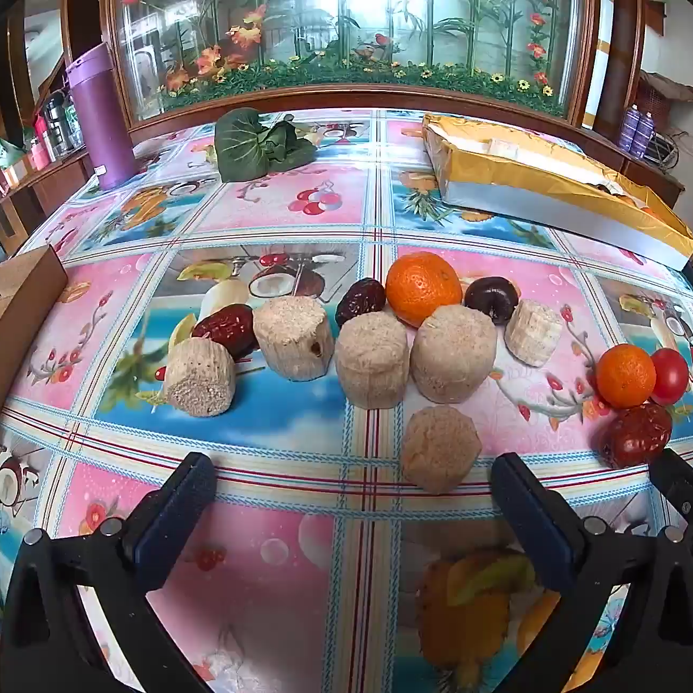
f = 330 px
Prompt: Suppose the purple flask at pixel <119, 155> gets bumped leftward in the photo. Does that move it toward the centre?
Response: No.

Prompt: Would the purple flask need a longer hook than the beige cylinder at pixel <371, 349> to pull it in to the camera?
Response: Yes.

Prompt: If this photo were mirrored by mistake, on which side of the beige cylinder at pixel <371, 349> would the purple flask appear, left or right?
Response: Right.

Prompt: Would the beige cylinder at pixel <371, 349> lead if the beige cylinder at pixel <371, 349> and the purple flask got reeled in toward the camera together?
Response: Yes.

